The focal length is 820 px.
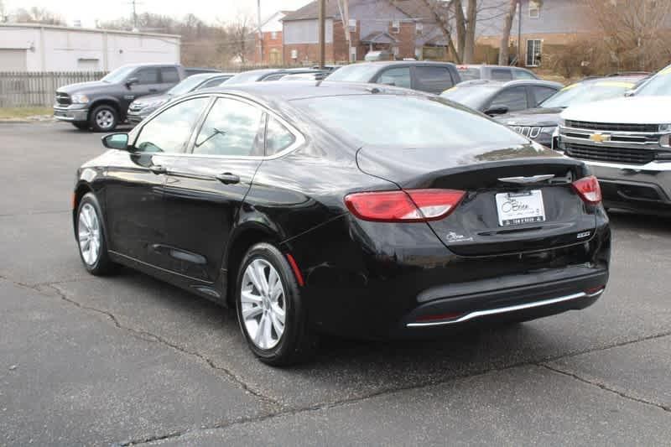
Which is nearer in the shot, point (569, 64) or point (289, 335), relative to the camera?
point (289, 335)

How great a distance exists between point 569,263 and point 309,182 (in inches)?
58.2

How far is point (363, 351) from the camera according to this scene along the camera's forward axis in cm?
486

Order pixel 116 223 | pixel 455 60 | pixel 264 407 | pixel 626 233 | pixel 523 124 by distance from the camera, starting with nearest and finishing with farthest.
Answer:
pixel 264 407 → pixel 116 223 → pixel 626 233 → pixel 523 124 → pixel 455 60

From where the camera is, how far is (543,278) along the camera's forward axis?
14.0ft

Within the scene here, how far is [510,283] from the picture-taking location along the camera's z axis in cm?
417

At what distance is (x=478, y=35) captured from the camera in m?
68.2

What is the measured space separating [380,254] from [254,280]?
100cm

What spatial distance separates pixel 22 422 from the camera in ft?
12.7

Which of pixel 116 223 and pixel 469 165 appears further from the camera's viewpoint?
pixel 116 223

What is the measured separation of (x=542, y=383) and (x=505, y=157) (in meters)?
1.23

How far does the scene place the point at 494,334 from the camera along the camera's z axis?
17.1 feet

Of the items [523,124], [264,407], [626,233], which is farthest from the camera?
[523,124]

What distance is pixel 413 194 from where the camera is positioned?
13.2 ft

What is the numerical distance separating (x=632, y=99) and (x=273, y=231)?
627 centimetres

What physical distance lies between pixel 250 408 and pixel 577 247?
1954 millimetres

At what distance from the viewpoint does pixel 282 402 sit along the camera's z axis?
412 centimetres

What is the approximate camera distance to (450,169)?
13.5 feet

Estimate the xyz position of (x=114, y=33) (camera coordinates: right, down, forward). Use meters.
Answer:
(-12.88, -11.04, 47.69)

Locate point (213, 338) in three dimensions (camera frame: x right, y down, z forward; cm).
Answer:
(-77, 72, 514)

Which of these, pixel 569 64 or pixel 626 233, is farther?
pixel 569 64

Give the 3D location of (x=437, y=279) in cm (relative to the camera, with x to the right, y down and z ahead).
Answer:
(50, 27, 400)

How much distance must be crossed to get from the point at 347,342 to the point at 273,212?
103cm
